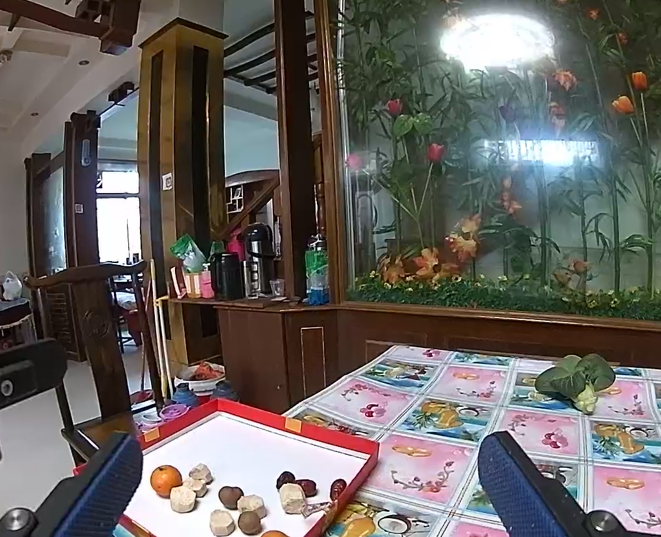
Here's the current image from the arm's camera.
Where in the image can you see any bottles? (x=317, y=278)
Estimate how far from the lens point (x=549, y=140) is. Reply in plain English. Somewhere near 133cm.
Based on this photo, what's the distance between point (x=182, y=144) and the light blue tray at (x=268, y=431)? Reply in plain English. The camera can't see the light blue tray from here.
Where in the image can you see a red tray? (x=313, y=534)
